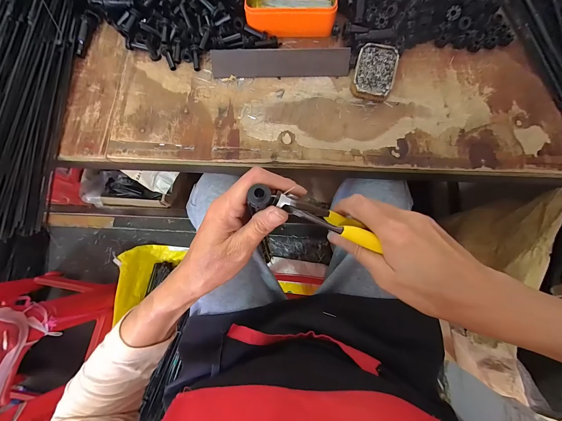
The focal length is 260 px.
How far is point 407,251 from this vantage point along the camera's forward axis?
0.208m

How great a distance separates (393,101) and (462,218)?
1.185 ft

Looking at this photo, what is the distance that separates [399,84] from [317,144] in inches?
6.52

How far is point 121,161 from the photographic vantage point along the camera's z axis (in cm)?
40.5

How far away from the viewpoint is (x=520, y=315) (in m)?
0.193

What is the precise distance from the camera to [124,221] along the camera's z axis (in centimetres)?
112.8

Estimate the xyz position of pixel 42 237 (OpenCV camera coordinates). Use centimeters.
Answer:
(-97.0, 11.1, 106.6)

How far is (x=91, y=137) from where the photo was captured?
1.336ft

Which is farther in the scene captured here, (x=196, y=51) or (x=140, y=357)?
(x=196, y=51)

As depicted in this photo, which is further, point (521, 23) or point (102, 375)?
point (521, 23)

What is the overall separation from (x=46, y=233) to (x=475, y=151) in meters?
1.445

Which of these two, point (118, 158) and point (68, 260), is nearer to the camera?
point (118, 158)

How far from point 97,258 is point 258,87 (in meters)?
1.066

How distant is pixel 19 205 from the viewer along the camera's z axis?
0.370 metres

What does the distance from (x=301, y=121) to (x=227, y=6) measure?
0.736 feet

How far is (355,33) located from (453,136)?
220mm

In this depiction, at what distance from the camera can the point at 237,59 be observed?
1.348ft

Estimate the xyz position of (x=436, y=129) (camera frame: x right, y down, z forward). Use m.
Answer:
(0.235, -0.123, 0.396)

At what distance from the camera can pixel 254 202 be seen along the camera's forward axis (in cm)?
21.1

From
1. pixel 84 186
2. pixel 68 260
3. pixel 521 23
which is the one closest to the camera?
pixel 521 23

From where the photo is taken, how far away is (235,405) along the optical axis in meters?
0.230

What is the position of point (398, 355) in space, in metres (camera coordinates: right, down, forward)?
(0.203, 0.250, 0.452)

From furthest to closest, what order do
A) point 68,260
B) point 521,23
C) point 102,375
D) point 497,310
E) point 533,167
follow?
point 68,260
point 521,23
point 533,167
point 102,375
point 497,310
